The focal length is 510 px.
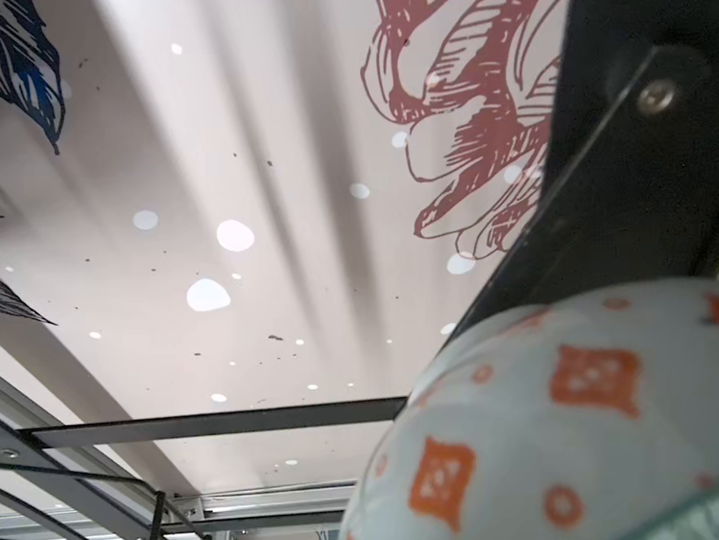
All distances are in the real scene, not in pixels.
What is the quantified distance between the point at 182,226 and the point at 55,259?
0.091m

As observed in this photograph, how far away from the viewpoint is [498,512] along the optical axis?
0.061 meters

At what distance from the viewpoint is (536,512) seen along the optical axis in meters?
0.058

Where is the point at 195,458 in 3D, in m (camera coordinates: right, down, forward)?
(-0.176, 0.191, 0.539)

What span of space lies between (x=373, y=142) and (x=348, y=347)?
0.579 feet

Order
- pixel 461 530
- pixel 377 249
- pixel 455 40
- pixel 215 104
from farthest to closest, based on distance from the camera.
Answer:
pixel 377 249 → pixel 215 104 → pixel 455 40 → pixel 461 530

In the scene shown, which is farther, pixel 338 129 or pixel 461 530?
pixel 338 129

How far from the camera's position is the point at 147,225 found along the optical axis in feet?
1.025

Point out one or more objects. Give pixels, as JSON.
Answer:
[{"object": "grey-green patterned bowl", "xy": [588, 453]}]

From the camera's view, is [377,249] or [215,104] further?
[377,249]

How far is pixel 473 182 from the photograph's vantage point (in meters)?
0.288

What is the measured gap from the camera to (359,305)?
365 mm

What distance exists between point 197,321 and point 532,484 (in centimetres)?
34.8

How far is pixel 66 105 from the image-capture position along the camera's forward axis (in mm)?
257

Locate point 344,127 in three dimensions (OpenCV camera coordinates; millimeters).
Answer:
(-7, -65, 265)

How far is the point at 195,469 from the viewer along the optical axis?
0.560 meters

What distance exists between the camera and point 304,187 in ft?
0.960

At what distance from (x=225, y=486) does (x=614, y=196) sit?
0.591 metres
